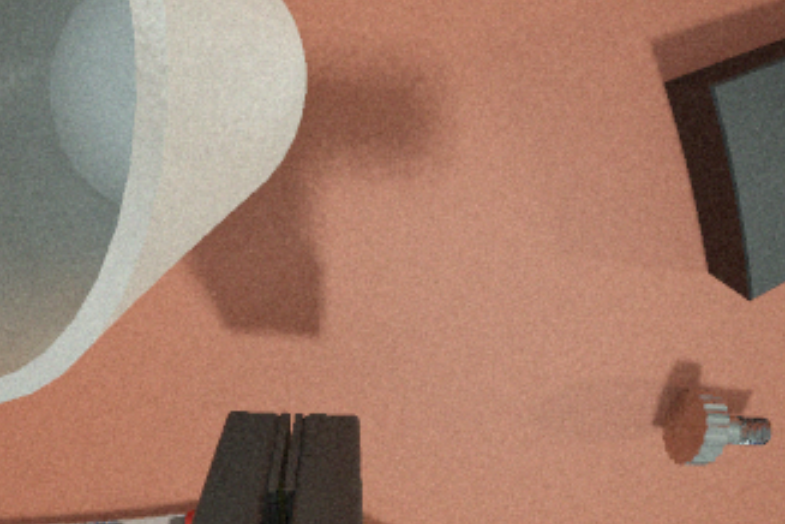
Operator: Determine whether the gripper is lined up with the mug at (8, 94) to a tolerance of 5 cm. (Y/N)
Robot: N.
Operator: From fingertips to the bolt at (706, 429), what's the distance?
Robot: Approximately 11.8 cm.
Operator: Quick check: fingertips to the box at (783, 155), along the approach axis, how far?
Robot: Approximately 1.2 cm.
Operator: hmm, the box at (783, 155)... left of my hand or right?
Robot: Right.
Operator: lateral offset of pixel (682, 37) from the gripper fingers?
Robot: Right: 10.0 cm.
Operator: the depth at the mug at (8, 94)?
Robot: Approximately 10.5 cm.
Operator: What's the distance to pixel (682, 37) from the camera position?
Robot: Approximately 11.2 cm.
